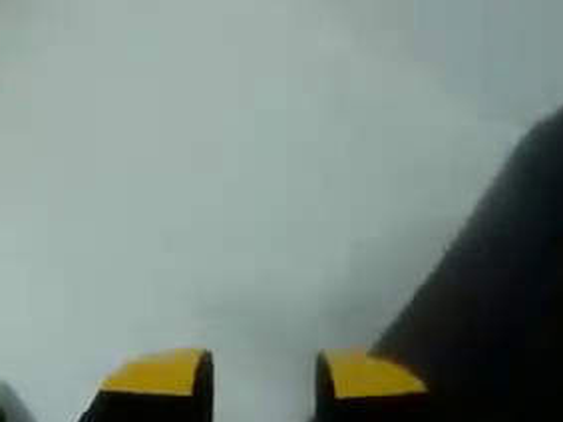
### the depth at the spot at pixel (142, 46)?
74.5 centimeters

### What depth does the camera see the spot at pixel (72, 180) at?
80.8 centimeters

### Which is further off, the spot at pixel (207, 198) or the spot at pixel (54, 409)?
The spot at pixel (54, 409)

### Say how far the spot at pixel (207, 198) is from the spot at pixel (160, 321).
25.7 centimeters

